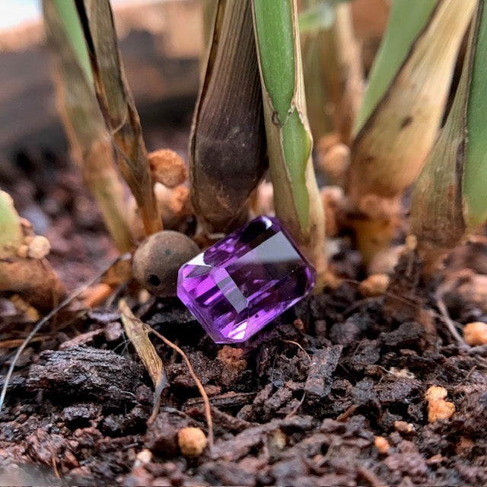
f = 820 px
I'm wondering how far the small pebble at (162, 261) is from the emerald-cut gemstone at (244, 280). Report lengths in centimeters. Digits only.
1.0
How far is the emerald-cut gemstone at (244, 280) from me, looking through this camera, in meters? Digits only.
0.097
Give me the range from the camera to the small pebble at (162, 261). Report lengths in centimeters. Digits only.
9.9
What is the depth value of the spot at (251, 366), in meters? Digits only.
0.097
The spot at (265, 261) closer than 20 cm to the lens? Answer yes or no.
yes
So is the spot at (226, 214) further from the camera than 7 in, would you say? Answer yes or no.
no
